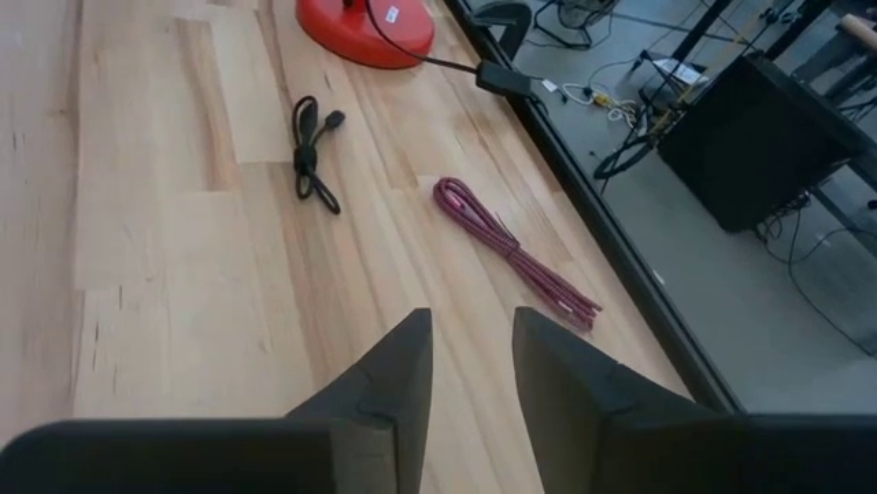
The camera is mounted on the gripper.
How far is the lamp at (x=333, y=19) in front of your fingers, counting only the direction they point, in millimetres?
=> 387 millimetres
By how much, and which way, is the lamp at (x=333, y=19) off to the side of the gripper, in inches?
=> 4.3 inches to the left
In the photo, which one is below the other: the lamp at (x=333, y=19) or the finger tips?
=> the finger tips
